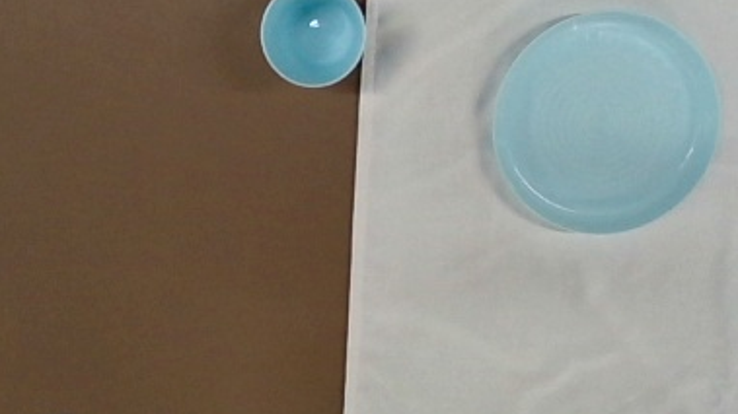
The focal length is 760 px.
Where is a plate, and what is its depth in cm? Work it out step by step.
Location: (606, 119)
Endpoints: (522, 204), (686, 41)
Apparent span = √((686 − 522)² + (204 − 41)²) = 231 px
Real span ≈ 18.7 cm
Depth = focal length × real span / apparent span = 760 × 18.7 / 231 = 61.5 cm
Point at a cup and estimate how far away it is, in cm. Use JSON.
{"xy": [312, 32], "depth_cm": 59.9}
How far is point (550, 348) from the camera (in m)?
0.67
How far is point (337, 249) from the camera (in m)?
0.66
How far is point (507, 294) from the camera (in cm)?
66.1
